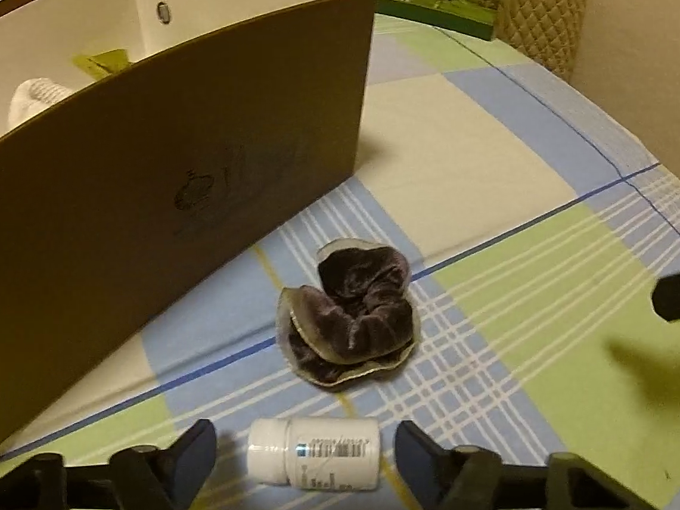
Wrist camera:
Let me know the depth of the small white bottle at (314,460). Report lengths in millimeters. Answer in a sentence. From the lens, the small white bottle at (314,460) is about 146 millimeters away.
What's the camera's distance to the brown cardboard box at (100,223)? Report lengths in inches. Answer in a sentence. Measured from the camera, the brown cardboard box at (100,223) is 5.5 inches away.
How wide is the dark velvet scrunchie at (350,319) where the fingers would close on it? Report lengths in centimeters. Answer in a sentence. The physical width of the dark velvet scrunchie at (350,319) comes out to 5.9 centimeters.
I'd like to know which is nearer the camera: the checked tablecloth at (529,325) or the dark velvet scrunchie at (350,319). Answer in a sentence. Comparing the checked tablecloth at (529,325) and the dark velvet scrunchie at (350,319), the smaller distance from the camera belongs to the dark velvet scrunchie.
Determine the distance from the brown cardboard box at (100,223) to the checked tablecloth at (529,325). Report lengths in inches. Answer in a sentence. The straight-line distance between the brown cardboard box at (100,223) and the checked tablecloth at (529,325) is 7.8 inches.
